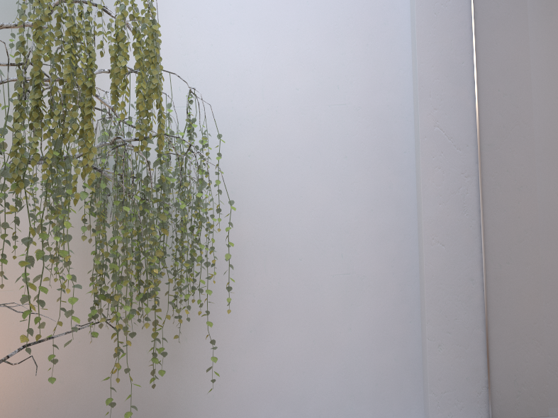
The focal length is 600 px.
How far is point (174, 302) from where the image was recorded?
289 centimetres

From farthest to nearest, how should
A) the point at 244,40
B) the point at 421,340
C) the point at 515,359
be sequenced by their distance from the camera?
1. the point at 244,40
2. the point at 421,340
3. the point at 515,359

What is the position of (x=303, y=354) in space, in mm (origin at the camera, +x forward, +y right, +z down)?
(2960, 135, 720)

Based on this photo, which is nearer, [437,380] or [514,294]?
[514,294]

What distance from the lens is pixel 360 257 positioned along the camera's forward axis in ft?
9.85

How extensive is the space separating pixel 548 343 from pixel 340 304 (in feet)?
4.19

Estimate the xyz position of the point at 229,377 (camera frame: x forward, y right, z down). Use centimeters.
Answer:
(298, -22, 82)

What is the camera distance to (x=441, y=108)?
2878 mm

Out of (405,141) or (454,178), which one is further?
(405,141)

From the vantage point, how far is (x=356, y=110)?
3.11 metres

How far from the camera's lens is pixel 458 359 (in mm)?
2694

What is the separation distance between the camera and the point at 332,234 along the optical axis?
9.95 ft

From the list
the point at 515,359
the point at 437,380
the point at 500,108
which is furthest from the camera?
the point at 437,380

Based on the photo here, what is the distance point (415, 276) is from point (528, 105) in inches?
46.6

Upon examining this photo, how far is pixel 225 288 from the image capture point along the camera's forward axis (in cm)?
305

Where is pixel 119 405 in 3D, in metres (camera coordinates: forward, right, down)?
(3.02, -0.72, 0.94)

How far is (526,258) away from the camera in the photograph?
2.07 metres

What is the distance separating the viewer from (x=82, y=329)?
10.1 feet

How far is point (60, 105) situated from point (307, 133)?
132cm

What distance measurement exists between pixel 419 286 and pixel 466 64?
114 centimetres

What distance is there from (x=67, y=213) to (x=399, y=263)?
1.57 meters

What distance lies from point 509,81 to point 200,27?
1670 mm

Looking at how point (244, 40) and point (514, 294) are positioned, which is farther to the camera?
point (244, 40)
